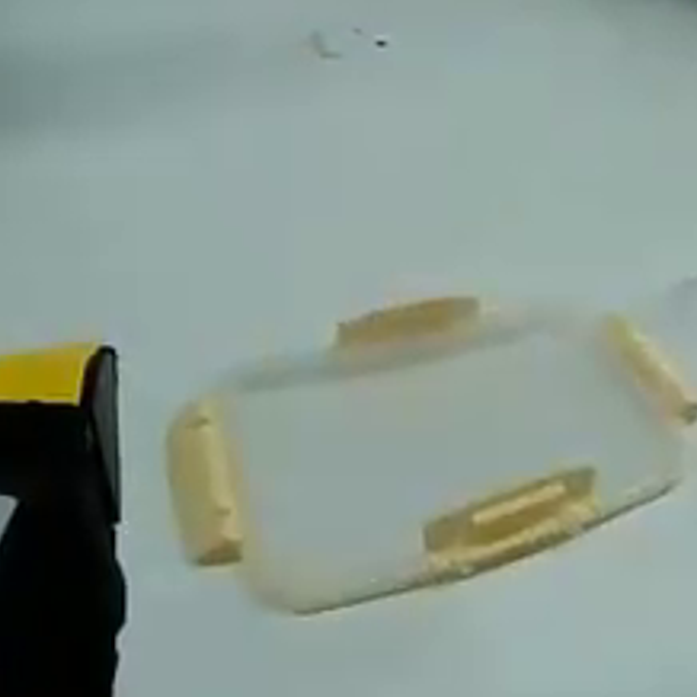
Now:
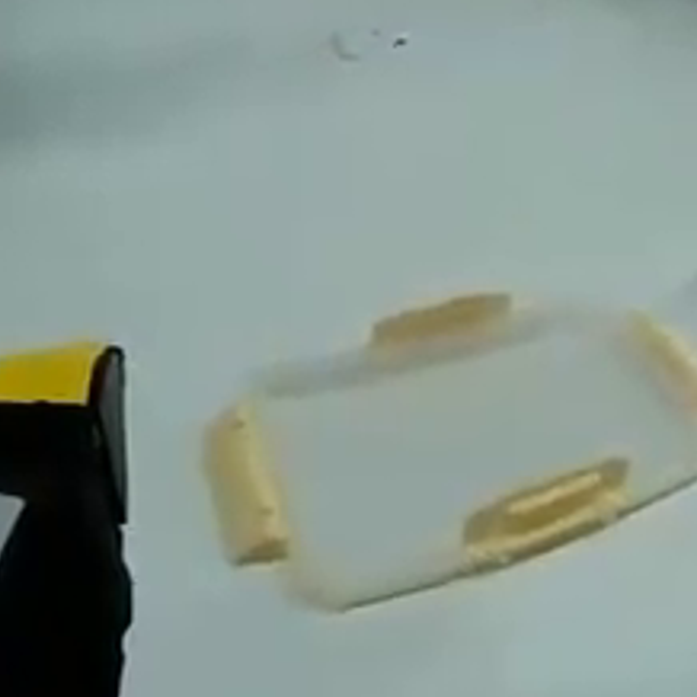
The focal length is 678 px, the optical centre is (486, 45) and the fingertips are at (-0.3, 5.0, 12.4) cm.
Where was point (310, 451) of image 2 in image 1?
[274, 450]
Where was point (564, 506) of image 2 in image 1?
[530, 516]
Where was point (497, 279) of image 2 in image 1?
[467, 283]
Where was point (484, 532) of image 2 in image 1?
[448, 539]
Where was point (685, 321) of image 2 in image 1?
[665, 326]
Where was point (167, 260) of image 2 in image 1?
[142, 253]
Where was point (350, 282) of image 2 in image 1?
[321, 281]
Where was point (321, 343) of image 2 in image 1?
[294, 342]
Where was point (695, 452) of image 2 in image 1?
[669, 461]
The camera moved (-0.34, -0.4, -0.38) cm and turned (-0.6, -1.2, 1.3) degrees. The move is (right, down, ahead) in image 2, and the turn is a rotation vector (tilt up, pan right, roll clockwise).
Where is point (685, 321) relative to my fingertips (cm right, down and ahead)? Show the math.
Same point in image 1: (665, 326)
Lens distortion: too large to triangulate
Estimated depth ≈ 29.7 cm
Right of the camera ≈ 9.6 cm
Down from the camera ≈ 13.3 cm
Offset = (right, down, depth) − fingertips = (9.6, 13.3, 29.7) − (-0.3, 5.0, 12.4) = (9.9, 8.3, 17.3) cm
Between the fingers? no
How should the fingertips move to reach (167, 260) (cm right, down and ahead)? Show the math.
Same point in image 1: (142, 253)
Lens distortion: too large to triangulate
Estimated depth ≈ 30.2 cm
Right of the camera ≈ -16.0 cm
Down from the camera ≈ 10.8 cm
Offset = (right, down, depth) − fingertips = (-16.0, 10.8, 30.2) − (-0.3, 5.0, 12.4) = (-15.7, 5.8, 17.8) cm
Between the fingers? no
